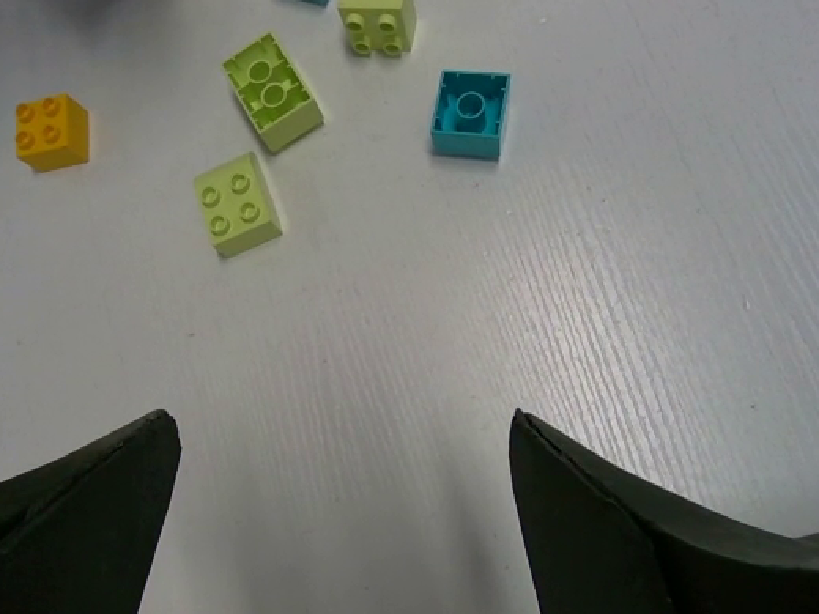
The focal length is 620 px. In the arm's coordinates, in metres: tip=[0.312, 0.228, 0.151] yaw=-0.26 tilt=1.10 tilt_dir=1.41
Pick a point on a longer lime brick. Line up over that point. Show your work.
Longer lime brick: pixel (276, 93)
Going straight down, the gripper lands at: (410, 454)
Gap right in the picture ≈ -0.065 m
Gap up in the picture ≈ 0.176 m
Picture right, in the arm's axes = (cos(yaw), sin(yaw)) = (cos(-0.26), sin(-0.26)) = (0.966, -0.257)
Picture up, in the arm's axes = (-sin(yaw), cos(yaw)) = (0.257, 0.966)
Move = gap right × picture right + gap up × picture up = -0.065 × (0.966, -0.257) + 0.176 × (0.257, 0.966) = (-0.018, 0.187) m
Target = tip + move = (0.312, 0.228) + (-0.018, 0.187) = (0.294, 0.415) m
Length of the move = √((-0.018)² + 0.187²) = 0.188 m
Lined up before the move (within 0.02 m)? 0.188 ≥ 0.02, so no
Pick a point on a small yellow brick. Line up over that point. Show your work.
Small yellow brick: pixel (51, 131)
Going straight down, the gripper lands at: (410, 454)
Gap right in the picture ≈ -0.192 m
Gap up in the picture ≈ 0.169 m
Picture right, in the arm's axes = (cos(yaw), sin(yaw)) = (cos(-0.26), sin(-0.26)) = (0.966, -0.257)
Picture up, in the arm's axes = (-sin(yaw), cos(yaw)) = (0.257, 0.966)
Move = gap right × picture right + gap up × picture up = -0.192 × (0.966, -0.257) + 0.169 × (0.257, 0.966) = (-0.142, 0.213) m
Target = tip + move = (0.312, 0.228) + (-0.142, 0.213) = (0.170, 0.441) m
Length of the move = √((-0.142)² + 0.213²) = 0.256 m
Lined up before the move (within 0.02 m)? 0.256 ≥ 0.02, so no
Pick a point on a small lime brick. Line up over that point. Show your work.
Small lime brick: pixel (378, 11)
Going straight down, the gripper lands at: (410, 454)
Gap right in the picture ≈ -0.010 m
Gap up in the picture ≈ 0.202 m
Picture right, in the arm's axes = (cos(yaw), sin(yaw)) = (cos(-0.26), sin(-0.26)) = (0.966, -0.257)
Picture up, in the arm's axes = (-sin(yaw), cos(yaw)) = (0.257, 0.966)
Move = gap right × picture right + gap up × picture up = -0.010 × (0.966, -0.257) + 0.202 × (0.257, 0.966) = (0.042, 0.198) m
Target = tip + move = (0.312, 0.228) + (0.042, 0.198) = (0.354, 0.426) m
Length of the move = √(0.042² + 0.198²) = 0.202 m
Lined up before the move (within 0.02 m)? 0.202 ≥ 0.02, so no
